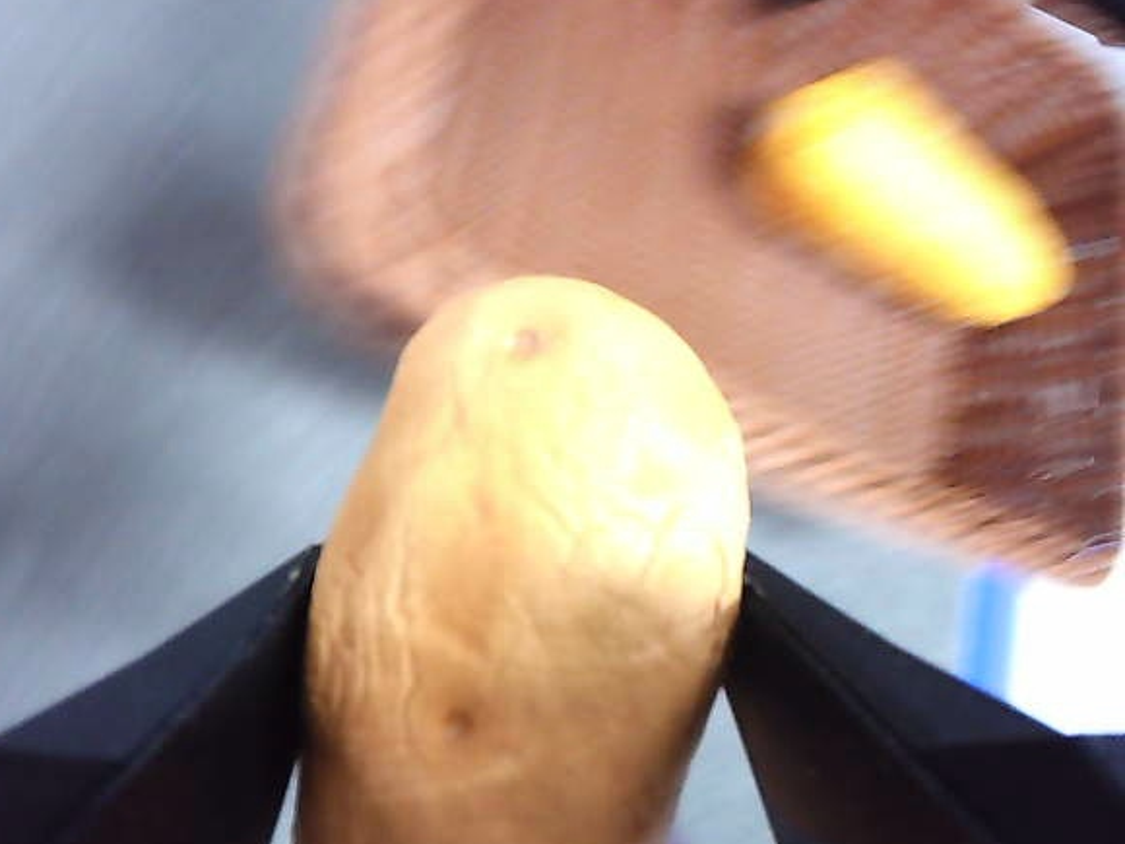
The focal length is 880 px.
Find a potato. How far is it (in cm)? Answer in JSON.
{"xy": [524, 577], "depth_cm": 9.2}
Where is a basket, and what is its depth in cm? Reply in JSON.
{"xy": [699, 257], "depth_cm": 31.6}
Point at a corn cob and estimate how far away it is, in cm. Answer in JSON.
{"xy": [902, 189], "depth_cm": 31.5}
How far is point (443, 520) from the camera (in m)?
0.095
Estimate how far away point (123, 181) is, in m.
0.329
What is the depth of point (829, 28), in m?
0.340
